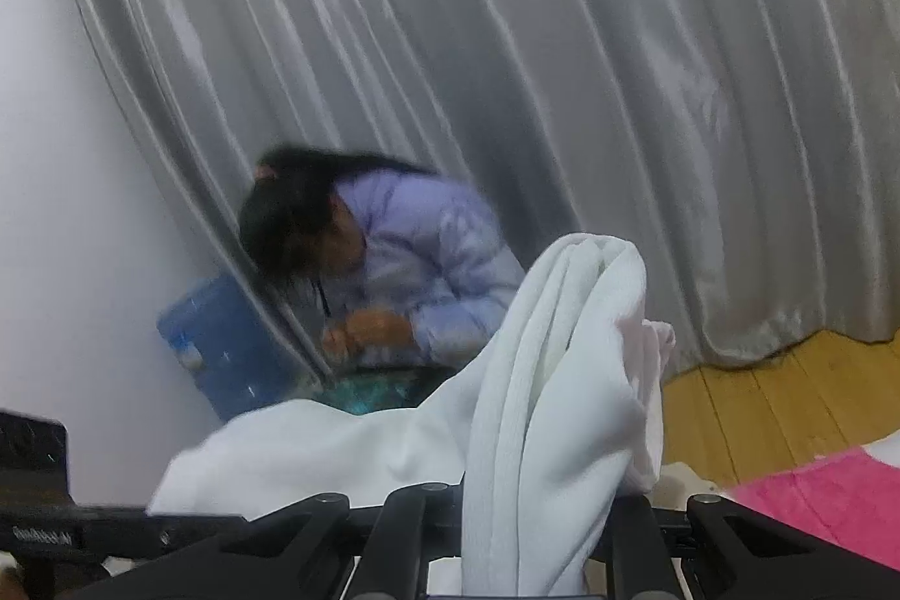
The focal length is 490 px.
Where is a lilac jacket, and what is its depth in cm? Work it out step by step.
Pixel: (441, 265)
Edges: (422, 363), (423, 175)
Apparent size = √((423 - 422)² + (363 - 175)²) = 188 px
Physical size ≈ 34.2 cm
Distance from the camera = focal length · physical size / apparent size = 490 · 34.2 / 188 = 89.1 cm
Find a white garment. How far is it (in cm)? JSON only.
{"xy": [549, 423], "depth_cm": 8.7}
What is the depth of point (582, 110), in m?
0.87
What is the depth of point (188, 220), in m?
1.07
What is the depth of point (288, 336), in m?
1.21
